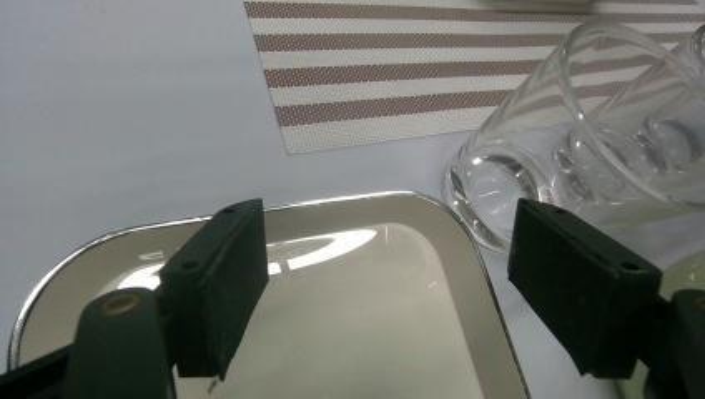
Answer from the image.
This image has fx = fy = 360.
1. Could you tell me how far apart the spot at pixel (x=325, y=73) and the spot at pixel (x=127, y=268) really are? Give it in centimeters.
Around 12.9 centimeters, point to point.
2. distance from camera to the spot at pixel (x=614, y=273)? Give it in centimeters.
I'd estimate 6.7 centimeters.
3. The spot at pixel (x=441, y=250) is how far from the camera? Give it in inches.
Somewhere near 6.3 inches.
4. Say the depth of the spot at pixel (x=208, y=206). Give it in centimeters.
I'd say 14.8 centimeters.
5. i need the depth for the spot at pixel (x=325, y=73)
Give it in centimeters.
It's 19.1 centimeters away.
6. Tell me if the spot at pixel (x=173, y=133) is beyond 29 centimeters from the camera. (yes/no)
No.
